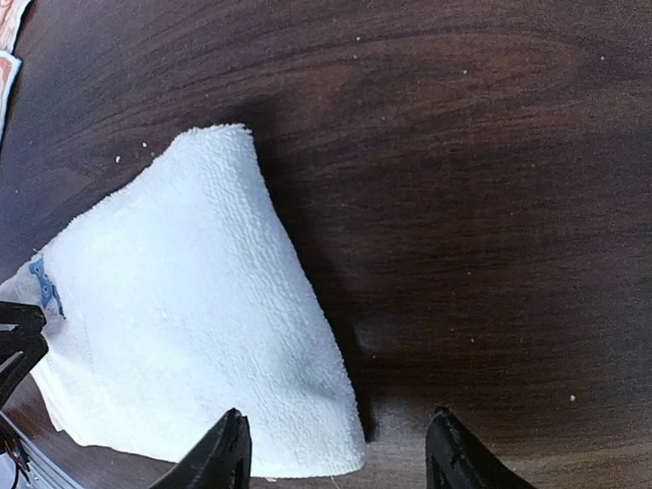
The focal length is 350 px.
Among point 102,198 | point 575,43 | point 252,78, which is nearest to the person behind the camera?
point 575,43

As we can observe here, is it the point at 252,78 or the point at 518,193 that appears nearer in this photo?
the point at 518,193

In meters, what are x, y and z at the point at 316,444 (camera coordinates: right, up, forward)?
(-0.005, -0.069, 0.103)

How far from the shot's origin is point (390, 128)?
0.329 ft

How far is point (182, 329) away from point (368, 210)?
7.8 cm

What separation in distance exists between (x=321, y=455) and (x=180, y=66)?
6.37 inches

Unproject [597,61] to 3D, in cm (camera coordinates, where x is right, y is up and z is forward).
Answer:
(8.3, 5.6, 7.5)

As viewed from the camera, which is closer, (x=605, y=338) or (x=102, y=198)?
(x=605, y=338)

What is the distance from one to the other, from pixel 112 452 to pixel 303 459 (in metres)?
0.180

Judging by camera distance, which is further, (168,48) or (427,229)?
(168,48)

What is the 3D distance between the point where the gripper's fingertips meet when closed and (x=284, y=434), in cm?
2.6

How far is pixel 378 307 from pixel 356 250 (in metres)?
0.019

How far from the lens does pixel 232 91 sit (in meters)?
0.117

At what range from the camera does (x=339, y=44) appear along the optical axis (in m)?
0.102

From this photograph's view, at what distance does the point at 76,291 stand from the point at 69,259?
0.017 meters

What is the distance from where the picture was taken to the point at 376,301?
107 mm

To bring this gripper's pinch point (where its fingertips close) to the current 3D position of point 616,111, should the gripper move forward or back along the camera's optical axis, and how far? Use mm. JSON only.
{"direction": "back", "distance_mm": 17}

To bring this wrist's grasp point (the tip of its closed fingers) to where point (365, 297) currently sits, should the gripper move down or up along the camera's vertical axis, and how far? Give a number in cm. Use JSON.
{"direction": "up", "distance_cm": 3.7}

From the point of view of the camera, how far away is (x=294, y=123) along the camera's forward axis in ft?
0.362

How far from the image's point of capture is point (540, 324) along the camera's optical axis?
0.090 meters

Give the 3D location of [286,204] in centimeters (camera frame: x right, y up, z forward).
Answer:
(-1.5, 1.3, 11.4)

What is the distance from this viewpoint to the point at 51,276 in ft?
0.493

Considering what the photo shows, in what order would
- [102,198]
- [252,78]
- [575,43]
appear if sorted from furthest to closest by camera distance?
1. [102,198]
2. [252,78]
3. [575,43]

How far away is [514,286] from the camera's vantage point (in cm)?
9.2

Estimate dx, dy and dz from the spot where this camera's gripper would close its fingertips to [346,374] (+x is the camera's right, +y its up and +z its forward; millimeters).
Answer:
(4, 11, 16)

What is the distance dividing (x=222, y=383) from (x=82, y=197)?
132mm

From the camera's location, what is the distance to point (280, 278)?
4.03 inches
